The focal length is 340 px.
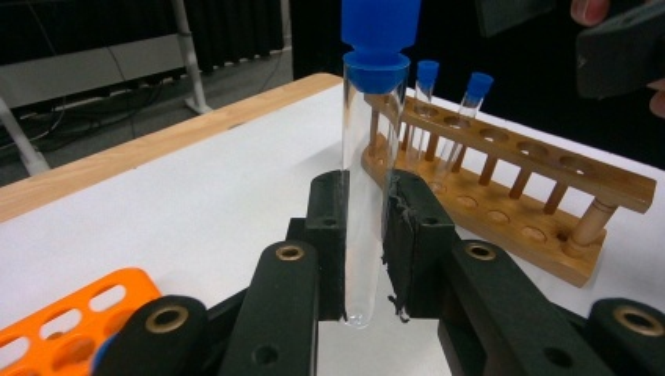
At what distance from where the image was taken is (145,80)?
6.481 ft

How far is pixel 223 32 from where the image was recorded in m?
2.170

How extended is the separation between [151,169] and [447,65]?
34.99 inches

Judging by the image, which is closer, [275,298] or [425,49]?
[275,298]

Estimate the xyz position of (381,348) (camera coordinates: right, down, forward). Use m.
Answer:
(0.032, 0.103, 0.218)

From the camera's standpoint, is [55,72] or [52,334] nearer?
[52,334]

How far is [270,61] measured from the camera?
2428 millimetres

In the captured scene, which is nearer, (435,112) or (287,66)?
(435,112)

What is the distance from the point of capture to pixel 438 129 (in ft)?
0.920

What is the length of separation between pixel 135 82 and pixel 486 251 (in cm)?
229.0

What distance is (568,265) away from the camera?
25.7 cm

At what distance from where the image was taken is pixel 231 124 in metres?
0.484

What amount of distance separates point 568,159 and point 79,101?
223.8cm

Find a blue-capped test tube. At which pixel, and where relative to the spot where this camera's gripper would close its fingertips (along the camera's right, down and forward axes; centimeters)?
[366,180], offset (-0.2, -0.9, -3.8)

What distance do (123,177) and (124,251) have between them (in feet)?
0.355

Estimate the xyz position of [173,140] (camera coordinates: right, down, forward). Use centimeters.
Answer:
(-21.0, -6.4, 44.7)

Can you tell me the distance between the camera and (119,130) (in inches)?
64.60

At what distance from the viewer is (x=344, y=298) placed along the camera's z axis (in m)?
0.091
